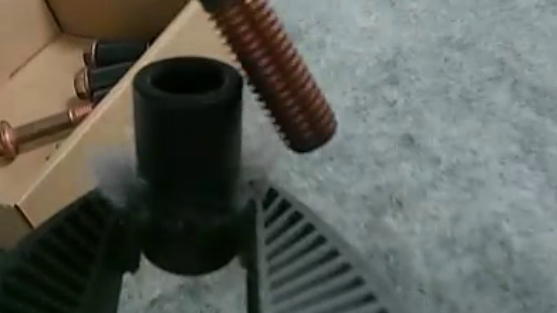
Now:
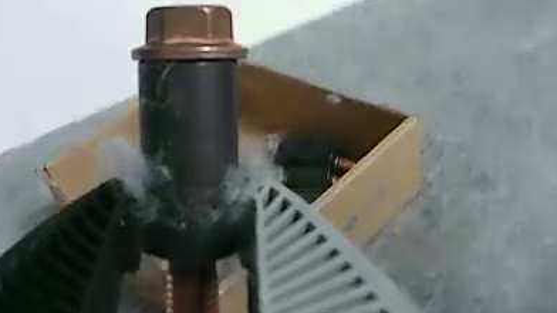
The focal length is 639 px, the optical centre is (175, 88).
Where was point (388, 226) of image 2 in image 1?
hidden
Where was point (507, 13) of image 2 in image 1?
out of view
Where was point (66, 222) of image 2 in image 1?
on the gripper
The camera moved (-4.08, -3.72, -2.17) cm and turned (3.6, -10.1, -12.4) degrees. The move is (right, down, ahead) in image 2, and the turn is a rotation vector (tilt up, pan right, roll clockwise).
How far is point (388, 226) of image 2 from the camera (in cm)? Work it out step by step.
Match in image 1: hidden, so can't triangulate
Depth ≈ 34.3 cm
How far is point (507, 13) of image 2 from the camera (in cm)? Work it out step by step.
Match in image 1: out of view, so can't triangulate
Depth ≈ 52.5 cm
